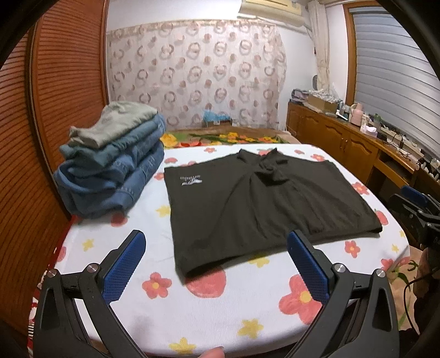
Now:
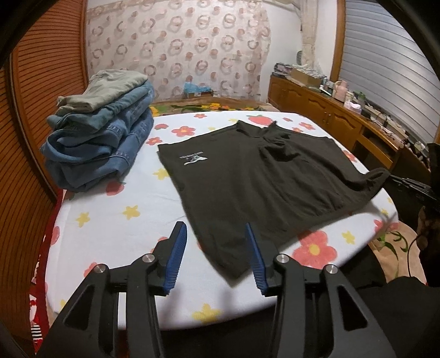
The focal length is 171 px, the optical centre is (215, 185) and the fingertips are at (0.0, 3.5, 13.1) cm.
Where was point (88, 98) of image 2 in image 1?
[96, 134]
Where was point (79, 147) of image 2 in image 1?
[87, 179]
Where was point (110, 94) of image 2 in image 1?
[116, 131]
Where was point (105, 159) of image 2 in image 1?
[111, 192]
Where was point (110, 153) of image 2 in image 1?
[116, 188]
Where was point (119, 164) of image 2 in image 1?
[124, 199]
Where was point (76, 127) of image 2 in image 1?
[85, 160]
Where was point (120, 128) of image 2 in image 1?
[126, 164]
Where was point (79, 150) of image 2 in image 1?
[87, 181]
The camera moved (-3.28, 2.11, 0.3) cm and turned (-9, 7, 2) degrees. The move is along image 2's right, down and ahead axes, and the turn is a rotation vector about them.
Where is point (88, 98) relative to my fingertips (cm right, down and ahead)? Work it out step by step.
Same point in image 1: (96, 134)
Lens distortion: too large to triangulate
Depth by eye ≈ 17.1 cm
Right of the camera ≈ -18.2 cm
Down from the camera ≈ -12.5 cm
From the fingertips = (right, down, depth) - fingertips = (-18.2, -12.5, 17.1) - (0.0, 3.5, 13.1) = (-18.2, -16.0, 4.0) cm
Between the fingers? no
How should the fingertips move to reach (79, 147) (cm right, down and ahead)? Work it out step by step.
Same point in image 1: (87, 179)
Lens distortion: too large to triangulate
Depth by eye ≈ 18.6 cm
Right of the camera ≈ -19.9 cm
Down from the camera ≈ -5.6 cm
From the fingertips = (right, down, depth) - fingertips = (-19.9, -5.6, 18.6) - (0.0, 3.5, 13.1) = (-19.9, -9.1, 5.5) cm
Between the fingers? no
